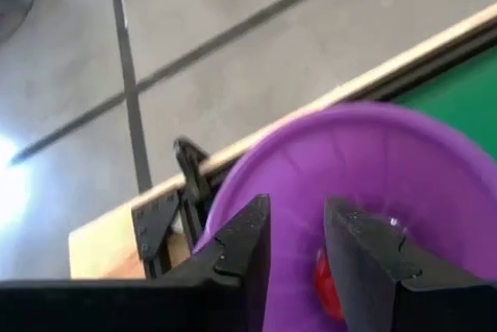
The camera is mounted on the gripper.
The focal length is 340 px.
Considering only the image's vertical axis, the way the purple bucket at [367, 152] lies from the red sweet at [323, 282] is up.
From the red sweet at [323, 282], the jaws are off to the left as seen in the photo.
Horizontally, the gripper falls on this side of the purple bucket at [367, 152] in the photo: left
